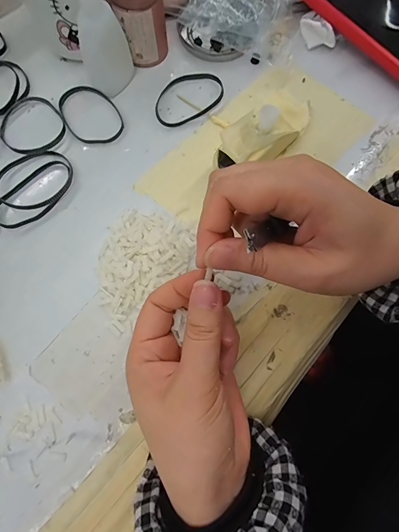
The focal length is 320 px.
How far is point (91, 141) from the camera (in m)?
0.287
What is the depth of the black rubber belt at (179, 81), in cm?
29.3
